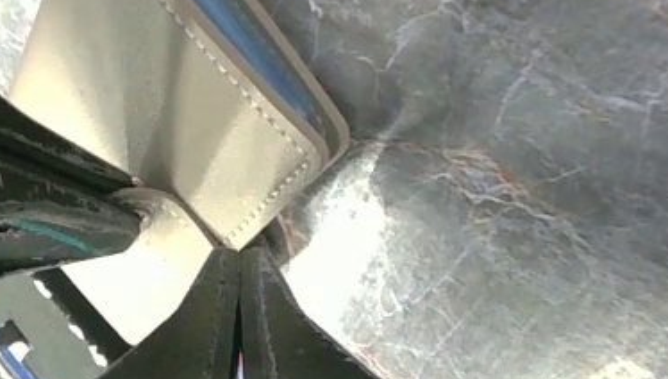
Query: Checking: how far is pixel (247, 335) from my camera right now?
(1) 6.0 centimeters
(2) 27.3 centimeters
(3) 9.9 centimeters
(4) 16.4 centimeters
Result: 3
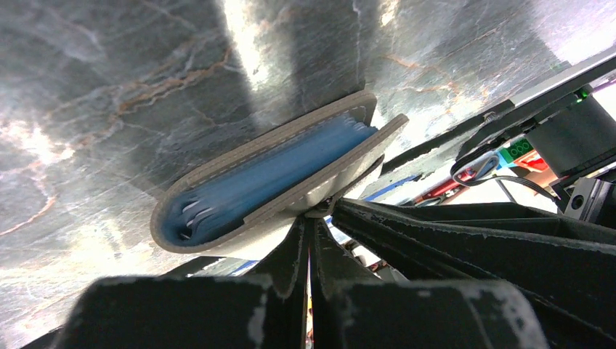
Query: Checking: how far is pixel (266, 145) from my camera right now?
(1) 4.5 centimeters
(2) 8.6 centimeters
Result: 2
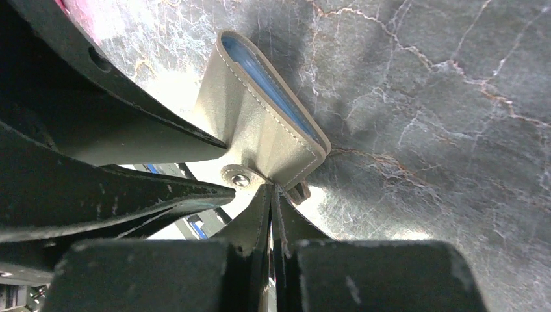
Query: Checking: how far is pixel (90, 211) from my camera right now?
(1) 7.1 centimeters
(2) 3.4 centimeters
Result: 1
